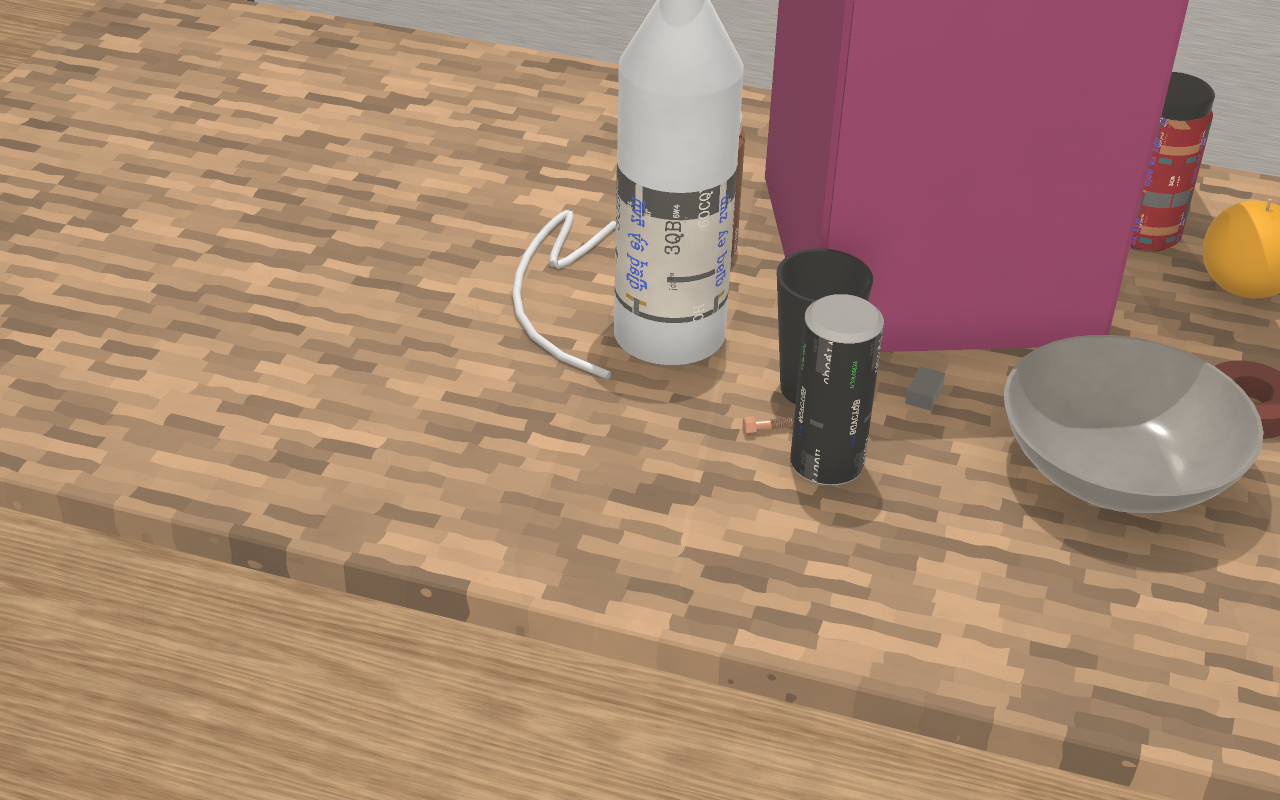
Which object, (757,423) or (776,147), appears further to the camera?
(776,147)

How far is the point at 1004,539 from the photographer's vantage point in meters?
1.202

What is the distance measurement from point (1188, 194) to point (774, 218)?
13.50 inches

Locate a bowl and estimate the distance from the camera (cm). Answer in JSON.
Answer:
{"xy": [1131, 422], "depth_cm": 129.5}

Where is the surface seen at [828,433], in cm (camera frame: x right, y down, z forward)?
(13.0, 2.3, 120.6)

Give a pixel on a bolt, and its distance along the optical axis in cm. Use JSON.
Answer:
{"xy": [764, 424], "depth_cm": 127.8}

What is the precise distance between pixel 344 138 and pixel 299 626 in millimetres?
962

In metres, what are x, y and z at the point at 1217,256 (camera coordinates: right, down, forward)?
(0.462, -0.115, 1.405)

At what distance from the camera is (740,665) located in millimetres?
1113

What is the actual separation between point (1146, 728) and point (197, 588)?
162.9cm

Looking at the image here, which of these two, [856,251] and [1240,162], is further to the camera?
[1240,162]

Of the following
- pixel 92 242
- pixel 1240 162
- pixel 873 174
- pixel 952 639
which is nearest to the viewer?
pixel 952 639

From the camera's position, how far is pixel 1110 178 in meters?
1.280

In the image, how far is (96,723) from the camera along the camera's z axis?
2.227m

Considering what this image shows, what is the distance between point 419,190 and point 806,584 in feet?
1.854

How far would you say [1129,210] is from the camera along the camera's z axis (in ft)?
4.261

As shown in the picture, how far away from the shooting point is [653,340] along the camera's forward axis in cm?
133.3

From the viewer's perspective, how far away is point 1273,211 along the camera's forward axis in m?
1.397

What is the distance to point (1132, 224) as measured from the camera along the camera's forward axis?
1311 millimetres
